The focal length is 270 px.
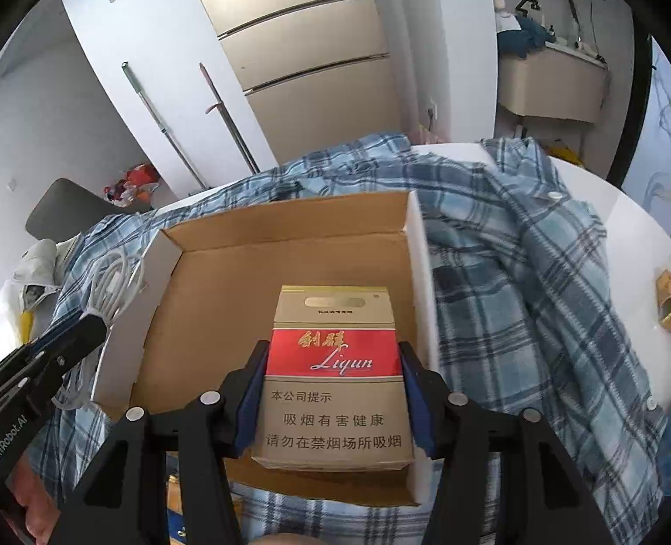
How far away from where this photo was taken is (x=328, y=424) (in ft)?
0.263

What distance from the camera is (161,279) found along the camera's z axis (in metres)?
0.226

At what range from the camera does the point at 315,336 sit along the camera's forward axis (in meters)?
0.109

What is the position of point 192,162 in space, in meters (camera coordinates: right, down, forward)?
(-0.915, -0.717, 1.446)

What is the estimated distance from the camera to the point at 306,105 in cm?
82.5

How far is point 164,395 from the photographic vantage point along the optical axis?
16.6 cm

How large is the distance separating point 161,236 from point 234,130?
1065mm

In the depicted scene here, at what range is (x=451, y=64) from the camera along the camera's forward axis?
29.10 inches

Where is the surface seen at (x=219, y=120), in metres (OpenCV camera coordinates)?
(-0.659, -0.878, 1.248)

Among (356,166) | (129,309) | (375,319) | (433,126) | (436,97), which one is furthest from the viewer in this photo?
(433,126)

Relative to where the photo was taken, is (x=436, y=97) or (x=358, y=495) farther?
(x=436, y=97)

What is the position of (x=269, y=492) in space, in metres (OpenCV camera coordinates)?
(-0.039, 0.134, 0.118)

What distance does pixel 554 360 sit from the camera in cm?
11.2

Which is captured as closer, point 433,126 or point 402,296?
point 402,296

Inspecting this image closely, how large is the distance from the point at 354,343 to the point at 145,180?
306.6 centimetres

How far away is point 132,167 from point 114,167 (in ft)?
0.773

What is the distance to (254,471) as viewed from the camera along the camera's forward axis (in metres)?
0.115

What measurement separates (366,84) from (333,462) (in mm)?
1009

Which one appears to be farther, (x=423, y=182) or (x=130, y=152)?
(x=130, y=152)

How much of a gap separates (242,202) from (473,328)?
0.805 ft

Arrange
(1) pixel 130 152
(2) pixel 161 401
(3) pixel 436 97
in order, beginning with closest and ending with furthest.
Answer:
(2) pixel 161 401, (3) pixel 436 97, (1) pixel 130 152

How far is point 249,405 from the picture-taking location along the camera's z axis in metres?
0.076

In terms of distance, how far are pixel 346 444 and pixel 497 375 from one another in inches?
4.24
